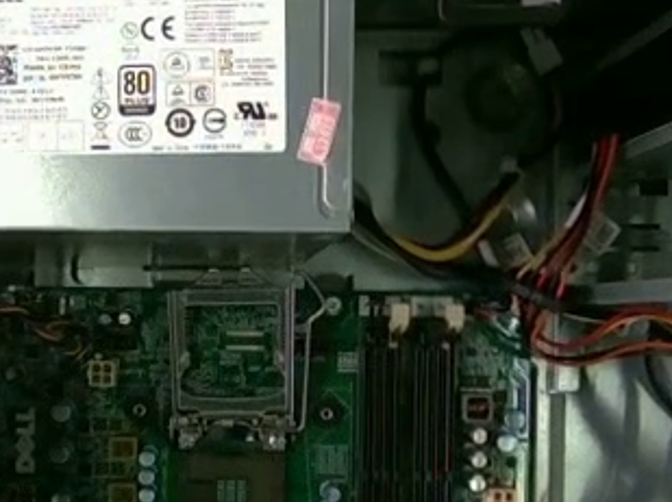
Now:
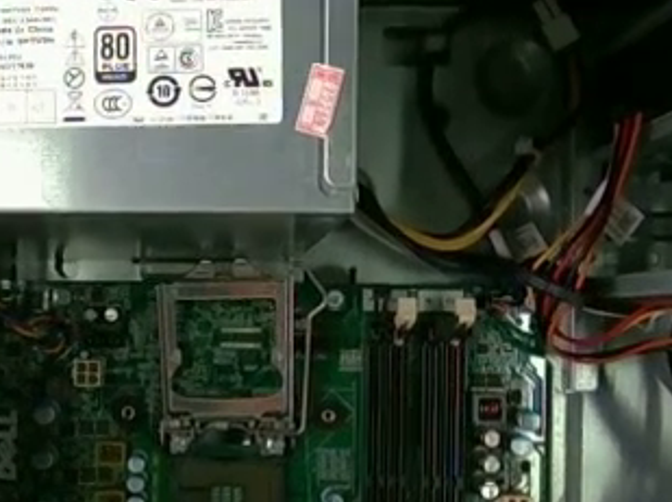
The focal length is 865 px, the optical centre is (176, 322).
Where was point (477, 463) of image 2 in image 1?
[466, 459]
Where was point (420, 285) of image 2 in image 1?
[413, 292]
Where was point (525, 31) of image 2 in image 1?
[512, 55]
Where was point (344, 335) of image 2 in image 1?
[342, 338]
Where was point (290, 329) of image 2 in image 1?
[291, 333]
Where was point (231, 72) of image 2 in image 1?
[240, 106]
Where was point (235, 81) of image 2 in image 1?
[244, 114]
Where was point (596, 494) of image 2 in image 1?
[578, 488]
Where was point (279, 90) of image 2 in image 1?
[283, 122]
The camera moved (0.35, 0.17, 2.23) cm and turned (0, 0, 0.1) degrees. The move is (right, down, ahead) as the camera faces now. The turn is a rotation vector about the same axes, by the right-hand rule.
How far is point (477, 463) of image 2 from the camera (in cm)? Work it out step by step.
In image 1: (466, 459)
Lens distortion: small
With the camera's turn undone = (466, 459) rotated by (0, 0, -0.1) degrees = (466, 458)
Shift in x = 466 - 477 = -11 px
Pixels from centre = 466 - 176 = 290 px
Depth = (focal length × move right - pixels from centre × move ahead) / shift = (865 × 0.35 - 290 × 2.23) / (-11) = (302.75 - 646.7) / (-11) = -343.95 / (-11) = 31.3 cm
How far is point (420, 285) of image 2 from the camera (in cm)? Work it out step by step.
In image 1: (413, 292)
Lens distortion: small
With the camera's turn undone = (413, 292) rotated by (0, 0, -0.1) degrees = (413, 292)
Shift in x = 413 - 420 = -7 px, too small to triangulate
Depth by eye ≈ 32.0 cm
